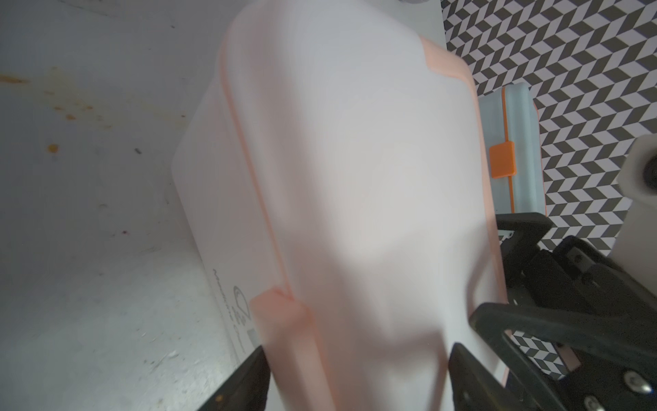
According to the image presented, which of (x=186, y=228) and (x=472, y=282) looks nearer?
(x=472, y=282)

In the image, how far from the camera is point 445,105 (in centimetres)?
10.8

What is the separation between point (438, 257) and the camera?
96 mm

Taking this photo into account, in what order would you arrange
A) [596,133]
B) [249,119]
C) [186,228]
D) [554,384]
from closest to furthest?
[249,119], [554,384], [186,228], [596,133]

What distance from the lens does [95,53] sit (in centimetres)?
13.9

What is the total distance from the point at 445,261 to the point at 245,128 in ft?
0.291

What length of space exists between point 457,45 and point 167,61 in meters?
0.665

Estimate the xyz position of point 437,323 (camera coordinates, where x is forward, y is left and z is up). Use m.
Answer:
(0.094, -0.037, -0.040)

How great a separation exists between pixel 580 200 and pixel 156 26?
71.9 cm

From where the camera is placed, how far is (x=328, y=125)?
0.063 metres

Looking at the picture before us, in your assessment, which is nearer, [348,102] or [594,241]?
[348,102]

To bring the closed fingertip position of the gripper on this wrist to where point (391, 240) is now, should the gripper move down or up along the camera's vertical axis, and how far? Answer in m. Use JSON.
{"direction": "up", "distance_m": 0.043}

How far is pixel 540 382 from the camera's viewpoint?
0.369 feet

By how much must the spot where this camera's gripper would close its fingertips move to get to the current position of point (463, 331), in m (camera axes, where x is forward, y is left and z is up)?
(0.015, -0.056, 0.000)

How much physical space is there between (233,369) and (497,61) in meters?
0.731

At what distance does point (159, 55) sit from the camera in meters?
0.162

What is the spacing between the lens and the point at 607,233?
0.471 metres

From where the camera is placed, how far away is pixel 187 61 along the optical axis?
0.174 metres

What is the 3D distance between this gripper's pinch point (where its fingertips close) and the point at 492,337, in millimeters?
76

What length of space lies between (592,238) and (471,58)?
0.470 metres

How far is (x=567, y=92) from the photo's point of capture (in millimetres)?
472

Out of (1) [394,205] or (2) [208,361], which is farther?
(2) [208,361]

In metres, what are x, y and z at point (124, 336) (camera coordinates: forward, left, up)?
(0.139, 0.134, -0.067)

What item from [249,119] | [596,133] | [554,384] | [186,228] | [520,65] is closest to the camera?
[249,119]

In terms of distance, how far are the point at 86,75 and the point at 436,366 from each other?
0.236m

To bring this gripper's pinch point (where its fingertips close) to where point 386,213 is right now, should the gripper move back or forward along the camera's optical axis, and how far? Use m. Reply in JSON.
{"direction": "back", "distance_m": 0.020}

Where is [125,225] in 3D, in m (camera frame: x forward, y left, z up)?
(0.143, 0.138, -0.005)
